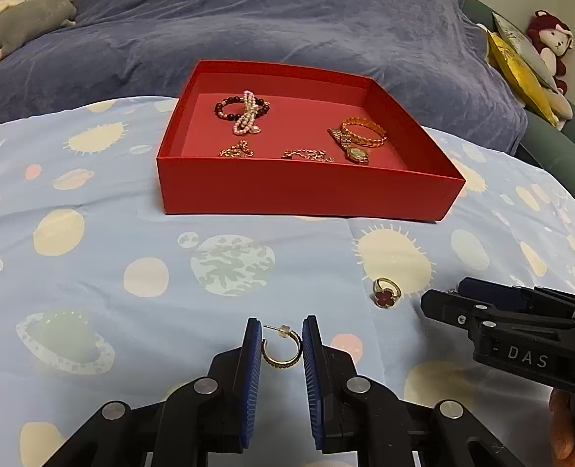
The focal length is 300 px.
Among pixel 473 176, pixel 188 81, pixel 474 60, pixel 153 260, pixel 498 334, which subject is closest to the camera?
pixel 498 334

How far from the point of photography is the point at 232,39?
2.162 ft

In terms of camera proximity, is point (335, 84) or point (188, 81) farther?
point (335, 84)

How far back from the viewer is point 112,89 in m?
0.635

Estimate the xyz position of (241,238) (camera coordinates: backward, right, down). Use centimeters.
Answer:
(-20.4, -3.1, 0.3)

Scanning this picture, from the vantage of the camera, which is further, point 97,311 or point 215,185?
point 215,185

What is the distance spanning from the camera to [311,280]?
0.629ft

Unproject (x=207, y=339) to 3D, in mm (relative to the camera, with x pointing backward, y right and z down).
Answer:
(-152, -43, 57)

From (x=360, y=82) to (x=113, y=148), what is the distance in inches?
12.78

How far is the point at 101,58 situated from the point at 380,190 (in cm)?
78.7

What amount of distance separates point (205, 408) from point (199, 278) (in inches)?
4.51

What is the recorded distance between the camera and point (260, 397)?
0.136 meters

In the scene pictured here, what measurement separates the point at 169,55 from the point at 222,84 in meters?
0.424

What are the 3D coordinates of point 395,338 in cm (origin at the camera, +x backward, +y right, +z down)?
(-17.3, 6.7, 6.5)

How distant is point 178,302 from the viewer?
0.536ft

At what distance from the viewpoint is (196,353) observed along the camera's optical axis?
14.5cm

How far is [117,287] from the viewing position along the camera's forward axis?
0.529 feet

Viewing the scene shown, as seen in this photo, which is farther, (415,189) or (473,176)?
(473,176)

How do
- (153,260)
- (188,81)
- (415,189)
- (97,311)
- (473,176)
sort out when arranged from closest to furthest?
(97,311) < (153,260) < (415,189) < (188,81) < (473,176)

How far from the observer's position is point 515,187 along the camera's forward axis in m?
0.373

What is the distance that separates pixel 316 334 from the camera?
0.105 meters

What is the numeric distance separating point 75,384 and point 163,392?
5.1cm

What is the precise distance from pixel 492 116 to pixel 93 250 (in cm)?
119.8
